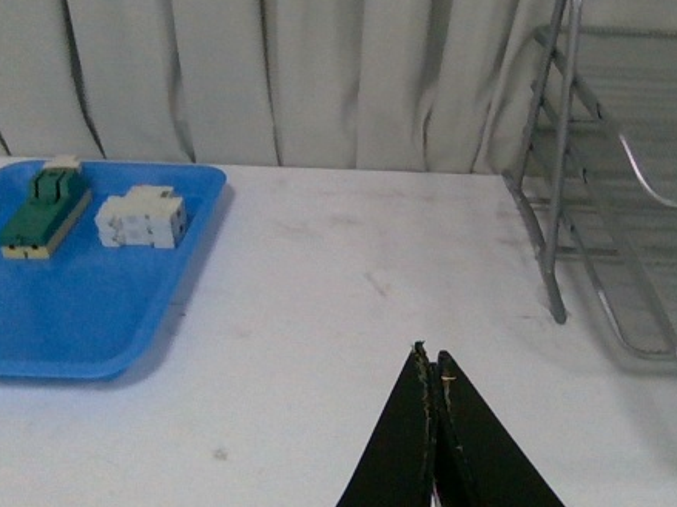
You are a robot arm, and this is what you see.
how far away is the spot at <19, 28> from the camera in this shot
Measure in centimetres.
66 centimetres from the camera.

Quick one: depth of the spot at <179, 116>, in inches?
The spot at <179, 116> sits about 28 inches away.

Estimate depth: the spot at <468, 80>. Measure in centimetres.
Somewhere near 65 centimetres.

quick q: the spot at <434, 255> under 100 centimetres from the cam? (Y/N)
Y

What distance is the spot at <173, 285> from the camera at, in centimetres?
55 centimetres or so.

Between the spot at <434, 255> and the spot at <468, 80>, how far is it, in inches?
I get 8 inches.

